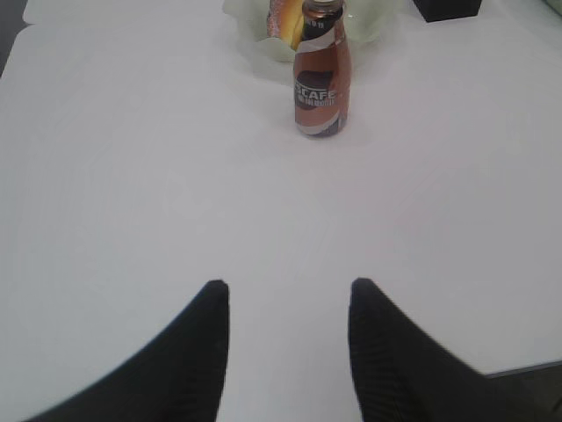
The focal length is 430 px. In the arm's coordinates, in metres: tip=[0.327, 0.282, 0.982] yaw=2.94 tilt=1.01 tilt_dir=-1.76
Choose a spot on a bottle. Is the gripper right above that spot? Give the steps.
Bottle: at (322, 61)
Where the gripper would land: below the image
Gap right in the image ≈ 0.030 m
Gap up in the image ≈ 0.289 m
Image right, in the arm's axes = (cos(yaw), sin(yaw)) = (cos(2.94), sin(2.94)) = (-0.980, 0.200)
Image up, in the arm's axes = (-sin(yaw), cos(yaw)) = (-0.200, -0.980)
Move = gap right × image right + gap up × image up = 0.030 × (-0.980, 0.200) + 0.289 × (-0.200, -0.980) = (-0.087, -0.277) m
New position = tip + move = (0.327, 0.282) + (-0.087, -0.277) = (0.240, 0.005) m
Length of the move = √((-0.087)² + (-0.277)²) = 0.290 m
Lined up (within 0.02 m)? 0.290 ≥ 0.02, so no
